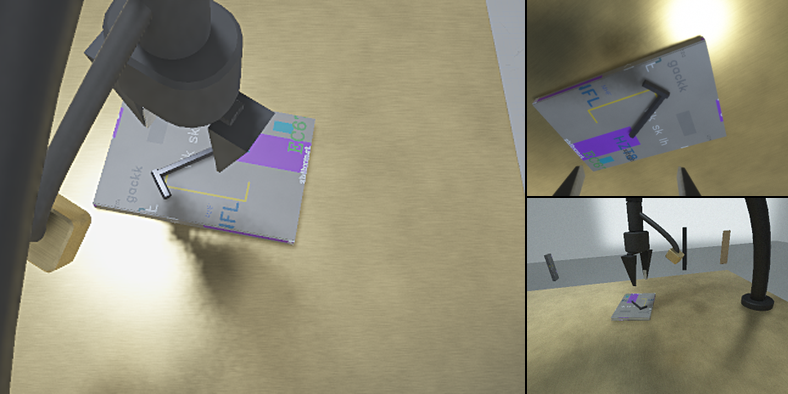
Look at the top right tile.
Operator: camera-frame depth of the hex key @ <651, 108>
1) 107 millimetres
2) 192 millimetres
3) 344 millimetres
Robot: 2
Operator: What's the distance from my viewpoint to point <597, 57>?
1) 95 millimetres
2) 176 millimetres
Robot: 2
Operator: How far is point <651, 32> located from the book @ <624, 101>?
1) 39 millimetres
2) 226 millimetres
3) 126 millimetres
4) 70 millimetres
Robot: 4
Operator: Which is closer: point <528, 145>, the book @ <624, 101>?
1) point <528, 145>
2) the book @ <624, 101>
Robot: 2
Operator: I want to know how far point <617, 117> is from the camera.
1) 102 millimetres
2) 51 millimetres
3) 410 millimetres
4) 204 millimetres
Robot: 4
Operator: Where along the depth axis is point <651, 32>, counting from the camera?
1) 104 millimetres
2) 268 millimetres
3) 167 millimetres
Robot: 3
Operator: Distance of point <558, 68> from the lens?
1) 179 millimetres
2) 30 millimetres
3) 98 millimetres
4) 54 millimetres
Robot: 1
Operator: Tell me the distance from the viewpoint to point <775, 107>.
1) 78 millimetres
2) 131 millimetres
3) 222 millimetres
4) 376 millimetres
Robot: 3
